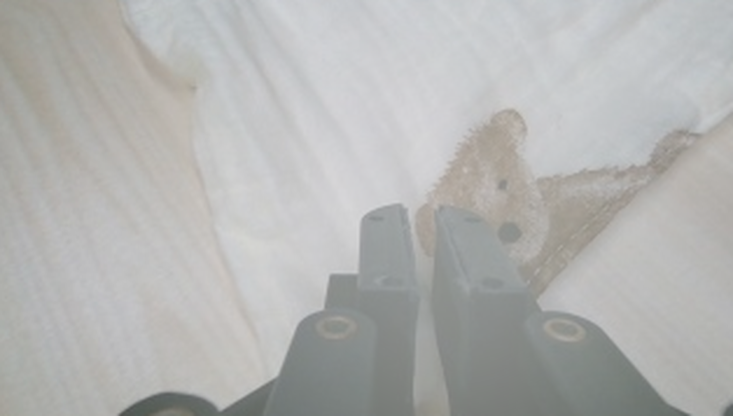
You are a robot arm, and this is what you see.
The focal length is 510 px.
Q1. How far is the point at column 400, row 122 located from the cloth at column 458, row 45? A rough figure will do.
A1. 3 cm

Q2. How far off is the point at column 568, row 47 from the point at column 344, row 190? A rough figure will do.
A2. 8 cm

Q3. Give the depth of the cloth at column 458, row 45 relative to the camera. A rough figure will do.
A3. 14 cm

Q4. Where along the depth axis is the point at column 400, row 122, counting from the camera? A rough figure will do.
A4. 13 cm

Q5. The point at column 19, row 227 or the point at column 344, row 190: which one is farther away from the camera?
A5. The point at column 19, row 227

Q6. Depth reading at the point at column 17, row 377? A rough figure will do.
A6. 11 cm

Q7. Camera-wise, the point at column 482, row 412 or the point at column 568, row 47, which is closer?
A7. The point at column 482, row 412

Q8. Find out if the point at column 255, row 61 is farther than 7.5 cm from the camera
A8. Yes

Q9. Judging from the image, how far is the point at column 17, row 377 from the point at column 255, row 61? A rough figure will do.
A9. 10 cm

